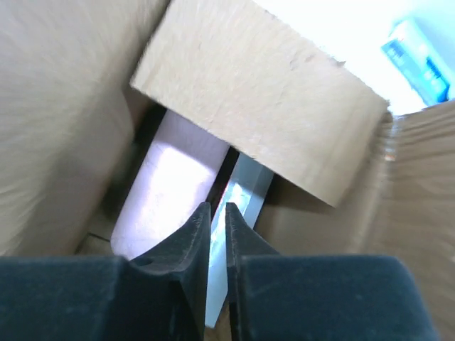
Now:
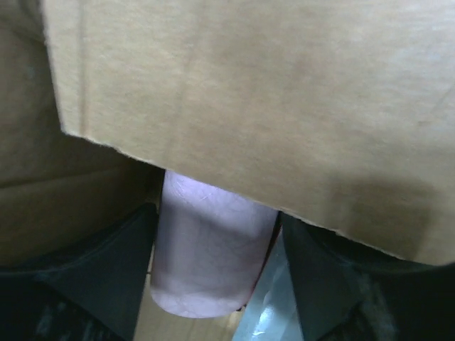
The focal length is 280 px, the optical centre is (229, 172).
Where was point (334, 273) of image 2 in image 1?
on the gripper
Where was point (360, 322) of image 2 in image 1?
on the gripper
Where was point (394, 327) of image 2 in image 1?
on the gripper
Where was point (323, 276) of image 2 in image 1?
on the gripper
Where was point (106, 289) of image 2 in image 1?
on the gripper
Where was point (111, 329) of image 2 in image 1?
on the gripper
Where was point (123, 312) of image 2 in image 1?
on the gripper
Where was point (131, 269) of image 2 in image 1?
on the gripper
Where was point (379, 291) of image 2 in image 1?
on the gripper
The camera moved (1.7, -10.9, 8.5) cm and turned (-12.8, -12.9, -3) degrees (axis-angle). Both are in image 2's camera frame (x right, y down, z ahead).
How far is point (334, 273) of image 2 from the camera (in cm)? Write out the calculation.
Same point in image 1: it moves with the camera, so can't triangulate
Depth ≈ 7.0 cm
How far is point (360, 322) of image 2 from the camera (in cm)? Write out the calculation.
Same point in image 1: it moves with the camera, so can't triangulate
Depth ≈ 6.2 cm
